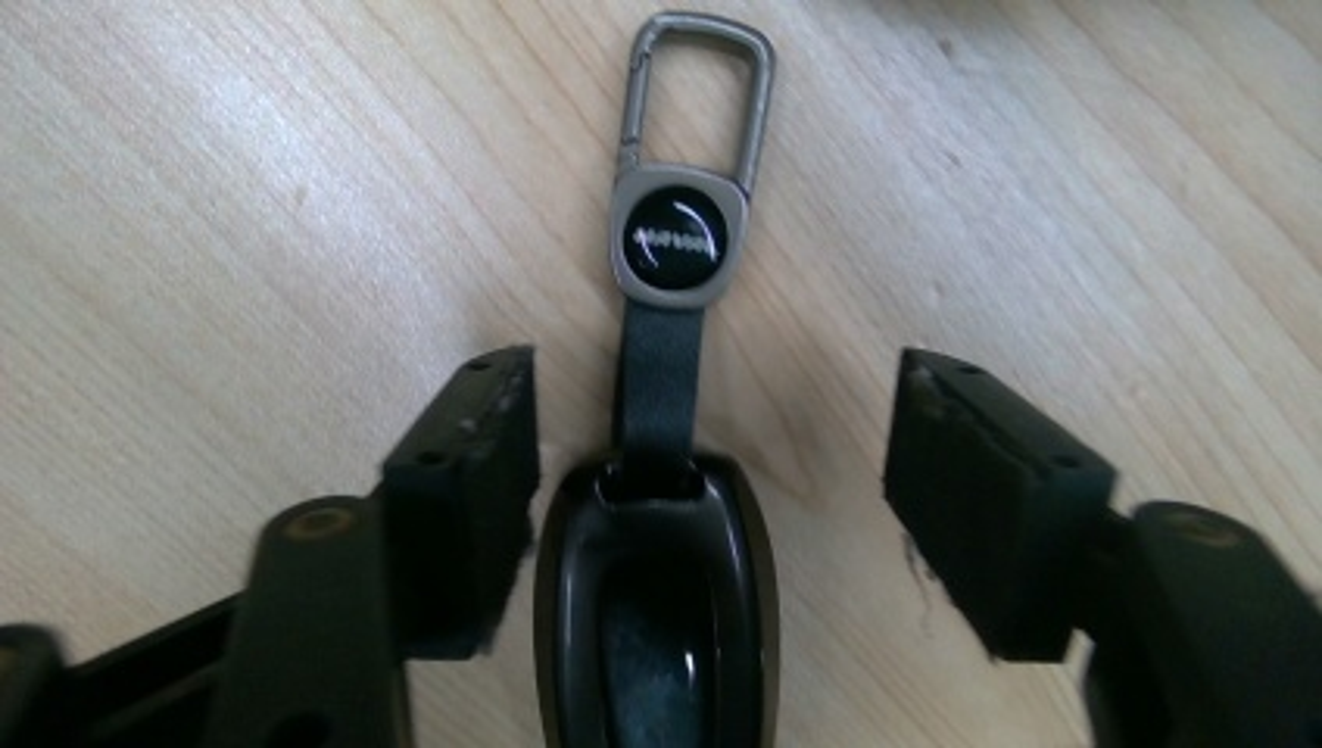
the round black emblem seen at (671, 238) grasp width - 1.5 centimetres
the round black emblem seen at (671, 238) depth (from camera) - 10.1 centimetres
